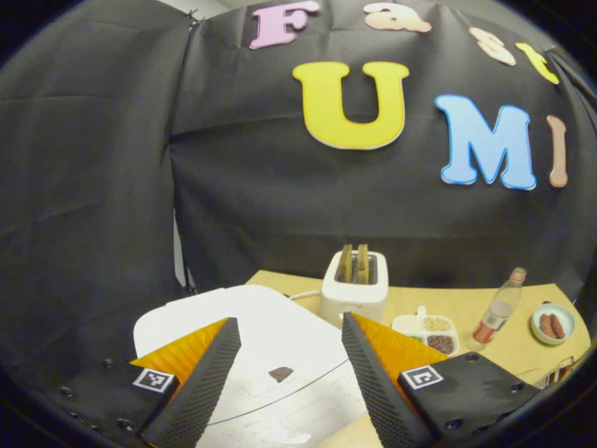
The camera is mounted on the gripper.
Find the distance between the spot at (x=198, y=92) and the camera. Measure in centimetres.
Close to 70.8 centimetres.
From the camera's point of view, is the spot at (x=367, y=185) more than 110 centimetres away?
No.
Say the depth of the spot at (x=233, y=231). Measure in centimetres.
79.7 centimetres or so.
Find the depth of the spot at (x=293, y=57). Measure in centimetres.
58.2 centimetres.
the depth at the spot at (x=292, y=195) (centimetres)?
Around 69.7 centimetres.
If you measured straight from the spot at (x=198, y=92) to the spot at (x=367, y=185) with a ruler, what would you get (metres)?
I'd say 0.746 metres.
